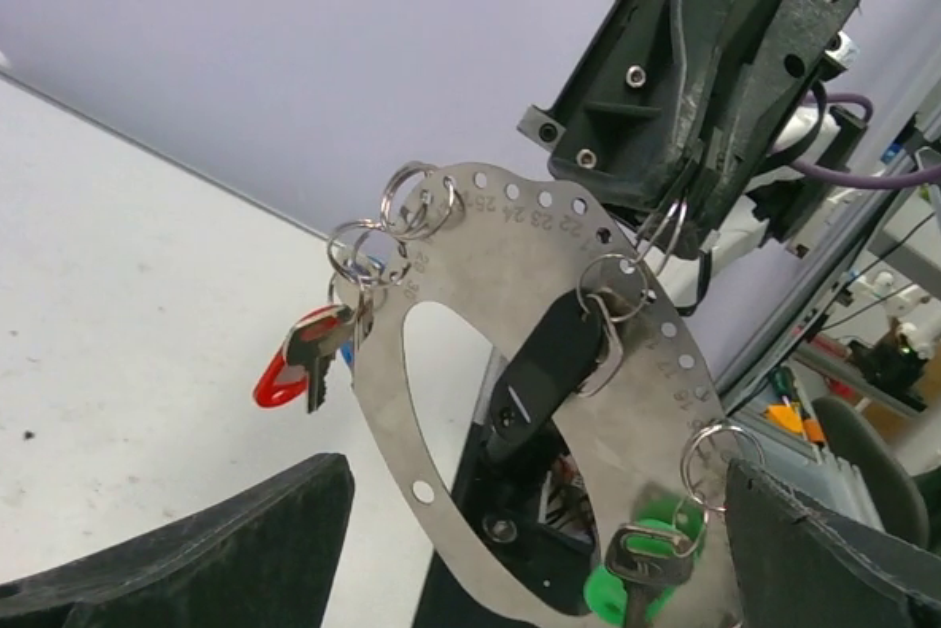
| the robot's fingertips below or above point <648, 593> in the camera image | above |
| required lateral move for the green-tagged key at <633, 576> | right |
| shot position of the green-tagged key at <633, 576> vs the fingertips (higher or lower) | lower |
